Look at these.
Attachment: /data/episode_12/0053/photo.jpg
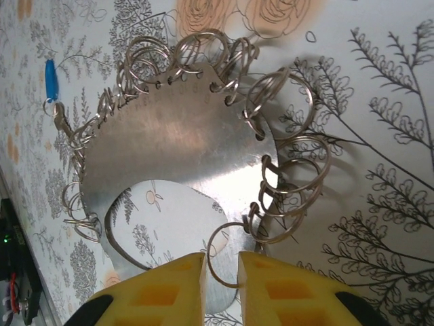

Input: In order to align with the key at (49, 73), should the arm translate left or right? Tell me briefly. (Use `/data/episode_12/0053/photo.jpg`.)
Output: Looks like left.
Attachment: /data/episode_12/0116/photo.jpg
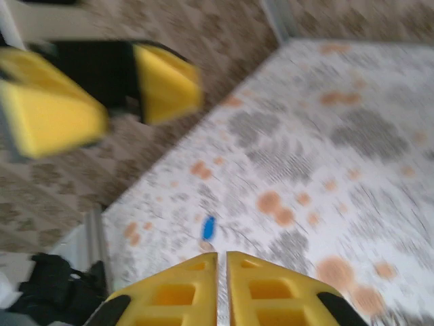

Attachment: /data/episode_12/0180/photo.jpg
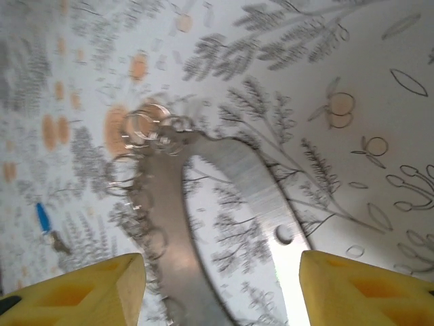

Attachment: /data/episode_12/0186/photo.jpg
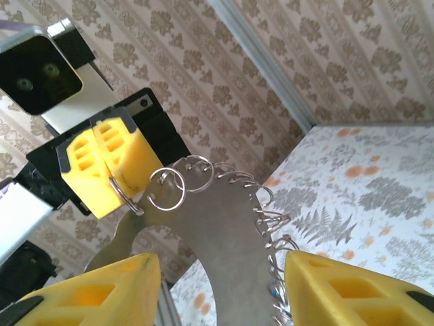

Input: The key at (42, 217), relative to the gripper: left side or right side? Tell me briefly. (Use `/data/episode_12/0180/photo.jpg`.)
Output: I'd say left.
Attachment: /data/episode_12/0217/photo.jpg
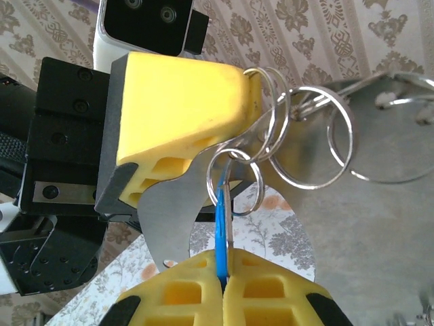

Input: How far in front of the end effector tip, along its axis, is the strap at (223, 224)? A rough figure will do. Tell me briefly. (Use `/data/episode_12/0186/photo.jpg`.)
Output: 6 centimeters ahead.
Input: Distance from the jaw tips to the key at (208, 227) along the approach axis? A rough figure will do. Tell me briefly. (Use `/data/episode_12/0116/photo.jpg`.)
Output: That'd be 30 centimeters.
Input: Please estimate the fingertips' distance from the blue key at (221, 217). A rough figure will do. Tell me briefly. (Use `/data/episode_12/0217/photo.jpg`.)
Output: I'd put it at 3 centimeters.
